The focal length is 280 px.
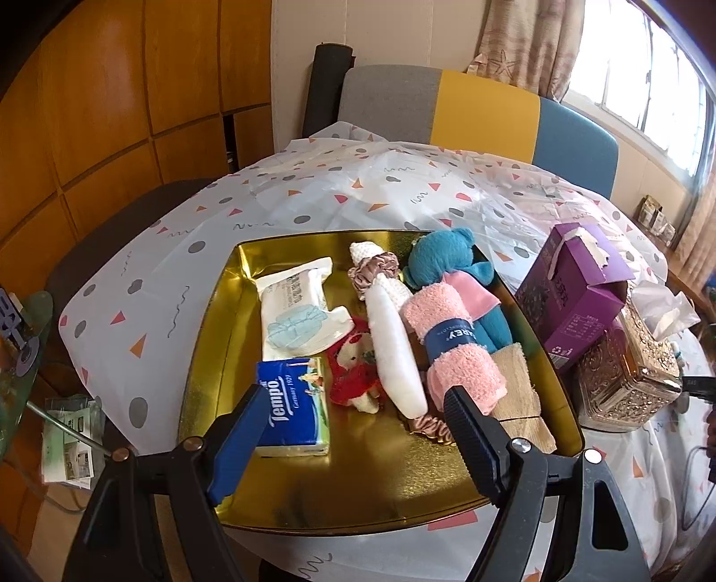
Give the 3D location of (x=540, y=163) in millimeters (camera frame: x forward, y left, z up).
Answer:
(703, -653, 528)

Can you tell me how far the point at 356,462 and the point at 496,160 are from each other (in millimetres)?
972

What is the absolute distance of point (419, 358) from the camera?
22.8 cm

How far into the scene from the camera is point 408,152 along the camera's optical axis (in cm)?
59.8

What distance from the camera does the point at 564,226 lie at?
0.211m

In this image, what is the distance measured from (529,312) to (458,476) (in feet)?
0.594

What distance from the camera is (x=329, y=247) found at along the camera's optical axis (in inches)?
12.28

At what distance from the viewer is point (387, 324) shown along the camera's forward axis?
0.625 feet

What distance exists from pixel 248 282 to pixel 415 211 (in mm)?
293

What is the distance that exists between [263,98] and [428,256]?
4.617ft

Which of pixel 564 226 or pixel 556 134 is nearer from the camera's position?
pixel 564 226

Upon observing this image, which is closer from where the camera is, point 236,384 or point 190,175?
point 236,384

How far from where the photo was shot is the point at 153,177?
69.2 cm

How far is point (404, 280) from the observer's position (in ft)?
1.017

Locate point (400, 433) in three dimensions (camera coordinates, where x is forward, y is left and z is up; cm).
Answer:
(19.7, -3.5, -9.3)

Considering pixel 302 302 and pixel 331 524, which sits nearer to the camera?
pixel 331 524

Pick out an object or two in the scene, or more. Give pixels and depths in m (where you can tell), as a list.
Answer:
- gold tray (210, 340): 0.210 m
- red plush toy (353, 371): 0.196 m
- chair (483, 112): 0.694 m
- blue Tempo tissue pack (297, 403): 0.184 m
- glass side table (16, 407)
- teal teddy bear (443, 259): 0.265 m

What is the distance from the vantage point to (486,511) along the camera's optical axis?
0.149 metres
